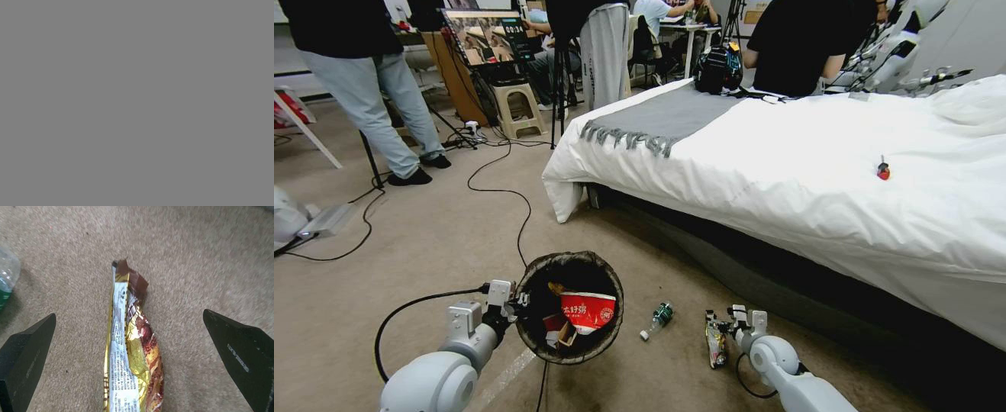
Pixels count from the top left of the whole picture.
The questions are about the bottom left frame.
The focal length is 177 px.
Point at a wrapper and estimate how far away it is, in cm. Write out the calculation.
Pixel: (132, 358)
Edges: (105, 345), (158, 346)
Span in the image = sqrt((158 - 105)^2 + (346 - 345)^2) = 53 px
Real span: about 6.2 cm
Depth = focal length * real span / span in the image = 177 * 6.2 / 53 = 20.7 cm
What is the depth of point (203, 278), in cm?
22.2
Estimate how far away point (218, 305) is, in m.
0.212
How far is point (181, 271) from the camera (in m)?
0.229
